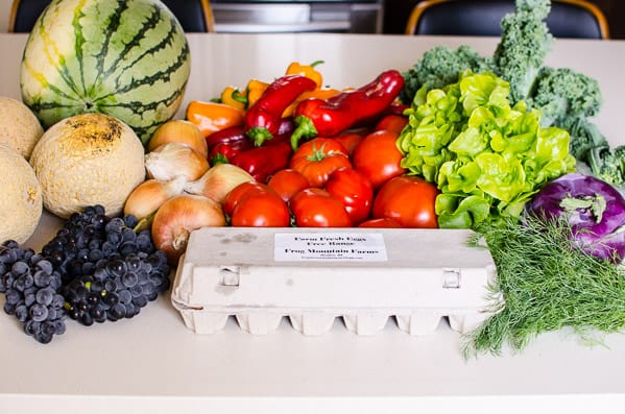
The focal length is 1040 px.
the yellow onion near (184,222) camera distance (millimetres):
1034
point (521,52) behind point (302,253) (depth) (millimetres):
211
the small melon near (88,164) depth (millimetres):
1056
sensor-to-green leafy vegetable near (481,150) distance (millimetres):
1094
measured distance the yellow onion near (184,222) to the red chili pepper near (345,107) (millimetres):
322
